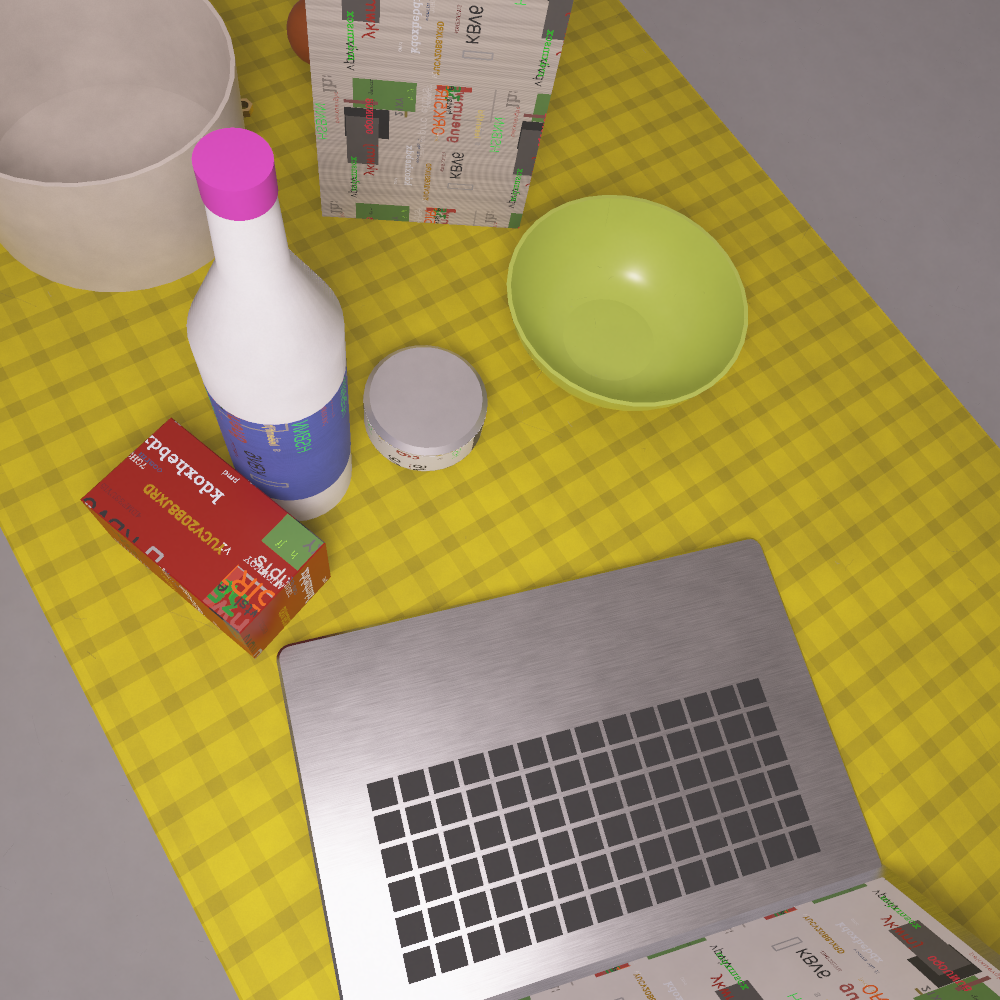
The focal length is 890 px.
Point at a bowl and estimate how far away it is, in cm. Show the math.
Pixel: (626, 302)
Opposite edges: (508, 303), (746, 303)
Size in the image = 746 − 508 = 238 px
True size ≈ 17.2 cm
Distance = focal length × true size ÷ size in the image = 890 × 17.2 ÷ 238 = 64.3 cm
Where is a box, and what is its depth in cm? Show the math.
Pixel: (211, 536)
Opposite edges: (124, 460), (300, 609)
Size in the image = √((300 − 124)² + (609 − 460)²) = 231 px
True size ≈ 13.8 cm
Distance = focal length × true size ÷ size in the image = 890 × 13.8 ÷ 231 = 53.2 cm
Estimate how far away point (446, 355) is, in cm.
62.2
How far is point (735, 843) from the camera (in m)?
0.55
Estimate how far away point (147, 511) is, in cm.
51.5
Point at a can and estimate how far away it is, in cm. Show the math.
Pixel: (424, 407)
Opposite edges: (426, 345), (426, 470)
Size in the image = 470 − 345 = 125 px
True size ≈ 8.8 cm
Distance = focal length × true size ÷ size in the image = 890 × 8.8 ÷ 125 = 62.7 cm
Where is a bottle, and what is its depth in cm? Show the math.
Pixel: (268, 336)
Opposite edges: (192, 350), (336, 298)
Size in the image = √((336 − 192)² + (350 − 298)²) = 153 px
True size ≈ 7.3 cm
Distance = focal length × true size ÷ size in the image = 890 × 7.3 ÷ 153 = 42.5 cm
